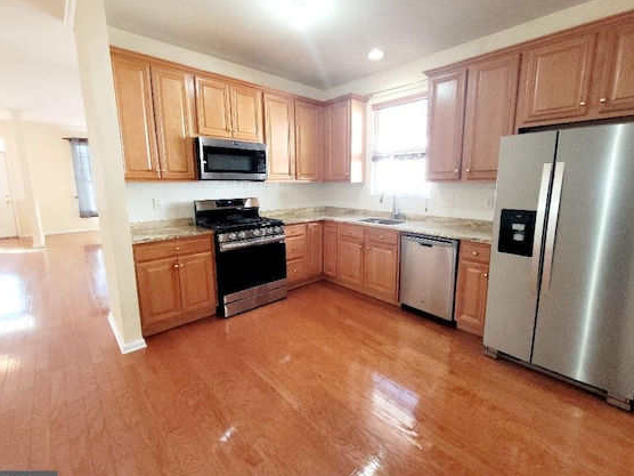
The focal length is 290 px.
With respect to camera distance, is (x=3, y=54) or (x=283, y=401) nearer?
(x=283, y=401)

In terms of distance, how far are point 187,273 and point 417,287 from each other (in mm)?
2283

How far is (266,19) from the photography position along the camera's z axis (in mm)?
2426

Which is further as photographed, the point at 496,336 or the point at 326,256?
the point at 326,256

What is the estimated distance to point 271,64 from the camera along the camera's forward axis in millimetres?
3405

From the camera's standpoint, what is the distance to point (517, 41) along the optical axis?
2401 millimetres

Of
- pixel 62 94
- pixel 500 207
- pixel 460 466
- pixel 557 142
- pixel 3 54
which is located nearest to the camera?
pixel 460 466

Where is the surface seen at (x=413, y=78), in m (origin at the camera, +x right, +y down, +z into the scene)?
(1.15, -1.88, 3.21)

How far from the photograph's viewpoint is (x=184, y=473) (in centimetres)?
147

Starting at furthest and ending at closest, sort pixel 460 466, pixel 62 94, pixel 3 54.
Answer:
pixel 62 94
pixel 3 54
pixel 460 466

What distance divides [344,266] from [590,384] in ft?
7.94

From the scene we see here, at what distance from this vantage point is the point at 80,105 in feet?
18.1

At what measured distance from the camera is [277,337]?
105 inches

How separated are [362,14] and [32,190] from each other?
7.38 meters

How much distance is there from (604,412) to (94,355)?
12.0 feet

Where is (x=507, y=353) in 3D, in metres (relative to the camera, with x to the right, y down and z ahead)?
(1.50, 0.89, 2.17)

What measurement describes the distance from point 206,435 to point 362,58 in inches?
144

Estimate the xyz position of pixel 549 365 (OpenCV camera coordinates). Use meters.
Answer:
(1.65, 0.90, 1.96)

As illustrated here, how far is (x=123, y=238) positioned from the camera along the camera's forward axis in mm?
2352

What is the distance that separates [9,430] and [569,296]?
346 cm

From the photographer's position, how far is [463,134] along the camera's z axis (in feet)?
8.53

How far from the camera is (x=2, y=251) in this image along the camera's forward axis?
6.07 meters

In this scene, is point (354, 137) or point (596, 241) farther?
point (354, 137)
